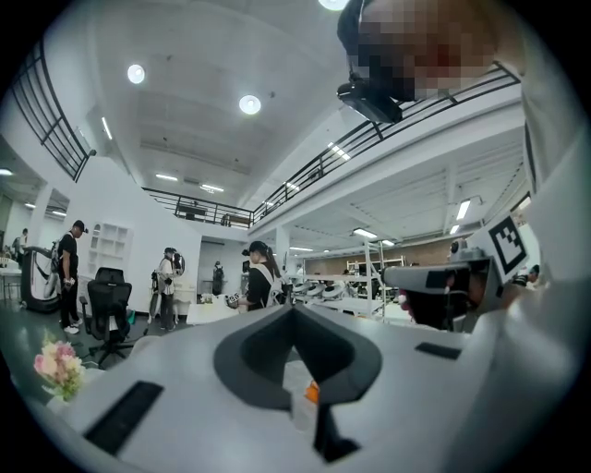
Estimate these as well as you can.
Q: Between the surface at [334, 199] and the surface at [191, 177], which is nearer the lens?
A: The surface at [334, 199] is nearer.
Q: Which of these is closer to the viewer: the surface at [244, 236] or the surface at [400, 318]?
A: the surface at [400, 318]
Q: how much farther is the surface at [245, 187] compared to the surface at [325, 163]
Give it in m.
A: 4.43 m more distance.
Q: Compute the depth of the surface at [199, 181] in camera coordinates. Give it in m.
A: 6.47 m or so.
